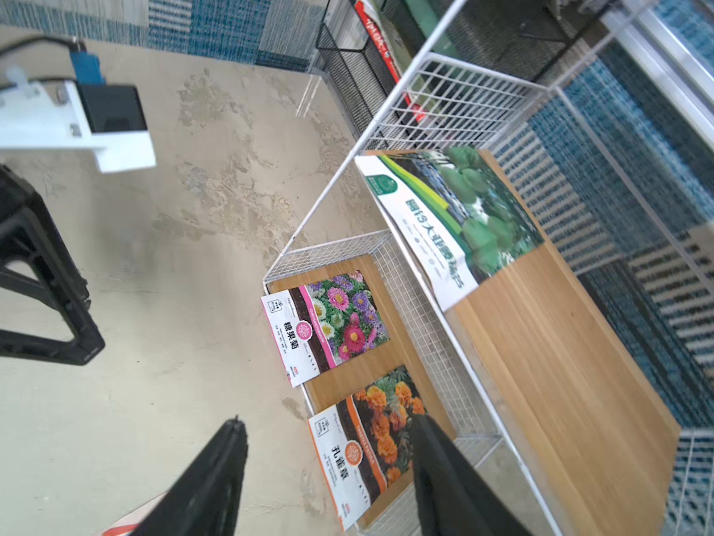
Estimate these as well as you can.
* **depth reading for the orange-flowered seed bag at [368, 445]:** 15.1 inches
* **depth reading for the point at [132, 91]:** 6.6 inches
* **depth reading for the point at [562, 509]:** 6.9 inches
